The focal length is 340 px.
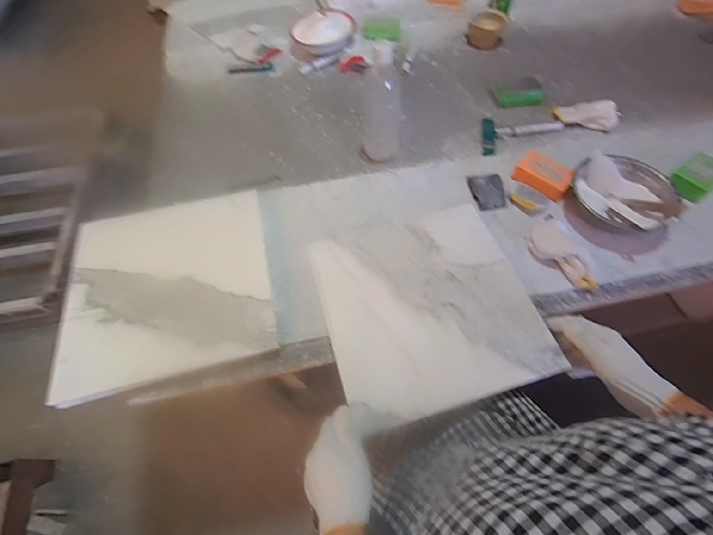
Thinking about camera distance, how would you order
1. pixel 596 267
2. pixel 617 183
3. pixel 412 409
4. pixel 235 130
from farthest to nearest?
pixel 235 130 > pixel 617 183 > pixel 596 267 > pixel 412 409

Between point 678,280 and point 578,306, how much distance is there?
0.18 meters

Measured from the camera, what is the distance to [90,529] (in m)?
1.05

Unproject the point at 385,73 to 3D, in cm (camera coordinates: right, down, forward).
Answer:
(4.8, -31.9, 56.8)

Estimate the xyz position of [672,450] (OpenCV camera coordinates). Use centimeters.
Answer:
(19.9, 11.5, 21.8)

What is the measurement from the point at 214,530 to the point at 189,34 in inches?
56.05

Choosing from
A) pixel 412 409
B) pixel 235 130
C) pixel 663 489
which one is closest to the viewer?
pixel 663 489

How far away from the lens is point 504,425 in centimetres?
45.9

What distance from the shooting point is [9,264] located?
137.0 centimetres

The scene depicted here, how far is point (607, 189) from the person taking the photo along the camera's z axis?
1.995ft

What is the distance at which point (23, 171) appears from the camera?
1610mm

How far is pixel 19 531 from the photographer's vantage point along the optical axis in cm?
95.8

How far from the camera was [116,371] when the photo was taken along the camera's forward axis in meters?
0.46

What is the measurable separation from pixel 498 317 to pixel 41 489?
4.633ft

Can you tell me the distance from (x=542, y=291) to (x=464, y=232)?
5.98 inches

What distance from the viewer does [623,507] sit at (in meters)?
0.18

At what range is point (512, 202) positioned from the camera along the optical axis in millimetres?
617

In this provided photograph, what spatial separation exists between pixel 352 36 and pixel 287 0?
274 mm

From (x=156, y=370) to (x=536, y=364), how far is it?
20.36 inches

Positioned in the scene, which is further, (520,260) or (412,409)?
(520,260)

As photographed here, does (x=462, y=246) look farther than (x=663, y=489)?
Yes

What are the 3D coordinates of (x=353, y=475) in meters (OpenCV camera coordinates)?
(-0.004, 0.228, 0.378)

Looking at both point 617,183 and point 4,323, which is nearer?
point 617,183
